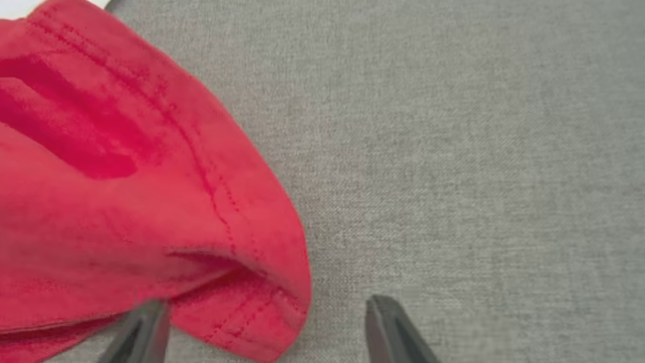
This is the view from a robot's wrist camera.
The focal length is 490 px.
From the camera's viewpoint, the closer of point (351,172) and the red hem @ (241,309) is the red hem @ (241,309).
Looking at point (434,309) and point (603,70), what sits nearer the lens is point (434,309).
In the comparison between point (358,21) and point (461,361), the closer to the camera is point (461,361).
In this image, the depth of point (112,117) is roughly 6.5 inches.
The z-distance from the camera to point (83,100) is 6.6 inches.
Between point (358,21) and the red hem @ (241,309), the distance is 4.8 inches.
